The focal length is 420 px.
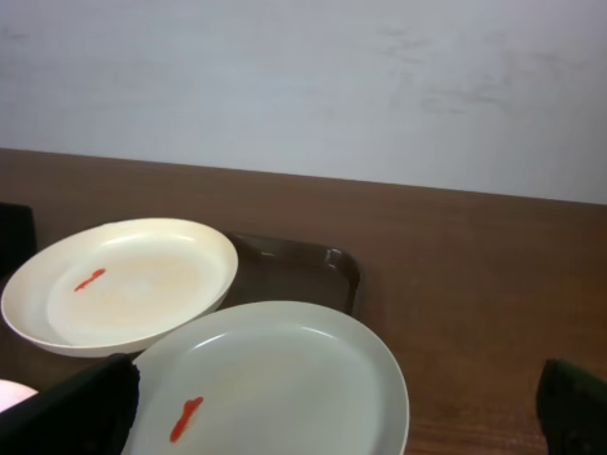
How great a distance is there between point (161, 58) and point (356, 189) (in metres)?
0.333

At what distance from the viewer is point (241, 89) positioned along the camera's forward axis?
0.604 meters

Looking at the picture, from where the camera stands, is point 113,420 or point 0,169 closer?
point 113,420

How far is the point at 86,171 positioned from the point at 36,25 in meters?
0.212

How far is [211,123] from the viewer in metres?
0.637

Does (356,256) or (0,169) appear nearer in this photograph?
(356,256)

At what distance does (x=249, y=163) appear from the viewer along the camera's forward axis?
2.157 ft

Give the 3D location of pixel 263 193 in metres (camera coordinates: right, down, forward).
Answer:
(-0.054, -0.048, 0.587)

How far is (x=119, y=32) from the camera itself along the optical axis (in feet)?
1.965

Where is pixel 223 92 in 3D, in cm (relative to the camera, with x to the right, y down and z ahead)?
(-11.4, -19.4, 61.1)

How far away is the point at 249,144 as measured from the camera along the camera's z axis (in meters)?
0.642

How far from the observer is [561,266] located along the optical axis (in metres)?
0.441

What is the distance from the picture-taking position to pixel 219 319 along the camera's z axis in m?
0.343

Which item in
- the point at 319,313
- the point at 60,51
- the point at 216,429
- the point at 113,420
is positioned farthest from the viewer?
the point at 60,51

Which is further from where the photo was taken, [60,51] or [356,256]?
[60,51]

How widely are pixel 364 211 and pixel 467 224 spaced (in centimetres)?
13.4

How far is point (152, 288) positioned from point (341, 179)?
33.8 cm

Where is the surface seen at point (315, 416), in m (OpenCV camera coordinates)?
(0.008, 0.126, 0.280)

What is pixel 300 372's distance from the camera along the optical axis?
312 mm

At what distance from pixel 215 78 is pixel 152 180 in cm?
17.2

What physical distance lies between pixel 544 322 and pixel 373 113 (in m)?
0.350

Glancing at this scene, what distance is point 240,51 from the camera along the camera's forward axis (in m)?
0.578

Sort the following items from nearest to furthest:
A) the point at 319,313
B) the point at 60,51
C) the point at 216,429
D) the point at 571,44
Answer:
the point at 216,429 < the point at 319,313 < the point at 571,44 < the point at 60,51
